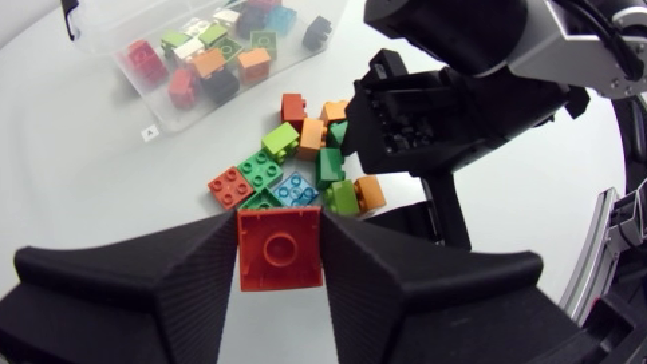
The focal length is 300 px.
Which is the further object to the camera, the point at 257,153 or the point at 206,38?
the point at 257,153

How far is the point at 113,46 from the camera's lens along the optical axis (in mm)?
127

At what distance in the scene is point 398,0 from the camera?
0.108m

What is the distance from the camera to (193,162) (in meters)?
0.283

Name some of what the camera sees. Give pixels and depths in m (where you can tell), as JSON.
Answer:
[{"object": "tabletop", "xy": [23, 149], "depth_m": 0.239}, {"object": "clear container", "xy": [117, 19]}, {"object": "red duplo brick", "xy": [279, 252], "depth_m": 0.111}]

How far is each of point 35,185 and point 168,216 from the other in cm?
18.3

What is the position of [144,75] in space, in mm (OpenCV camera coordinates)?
(-130, -76, 184)

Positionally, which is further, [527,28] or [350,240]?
[527,28]

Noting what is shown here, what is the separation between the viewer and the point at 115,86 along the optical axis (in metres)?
0.291

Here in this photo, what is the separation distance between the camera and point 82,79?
285 millimetres

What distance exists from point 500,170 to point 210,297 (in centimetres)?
38.1

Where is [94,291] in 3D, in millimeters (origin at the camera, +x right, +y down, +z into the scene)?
(-34, 19, 36)

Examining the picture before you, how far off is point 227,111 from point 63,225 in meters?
0.224

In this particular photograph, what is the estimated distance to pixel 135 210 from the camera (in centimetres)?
25.6

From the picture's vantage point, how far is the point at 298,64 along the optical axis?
344 mm

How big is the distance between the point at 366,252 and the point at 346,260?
0.015 metres

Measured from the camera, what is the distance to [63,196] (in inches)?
9.44
